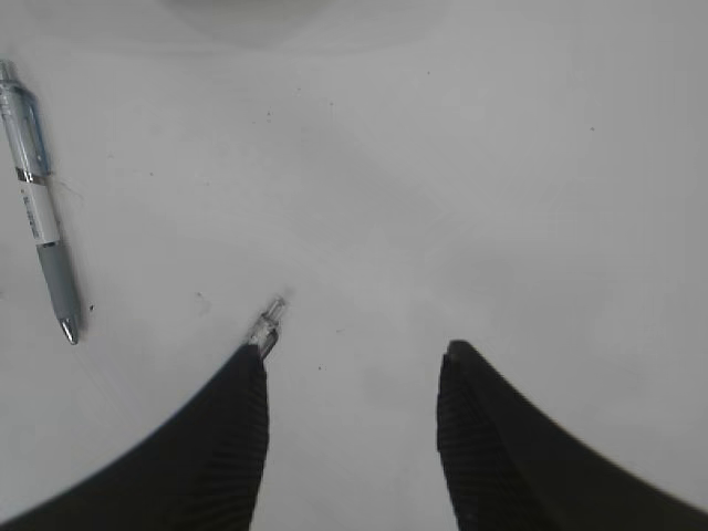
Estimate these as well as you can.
For alignment with the blue-grey pen located at (18, 104), what lateral step should the arm take? I need it in centimeters.

16.4 cm left.

In the end effector frame, what up/down move lines me up with the blue-grey pen located at (18, 104)? I need it in centimeters.

2.4 cm up.

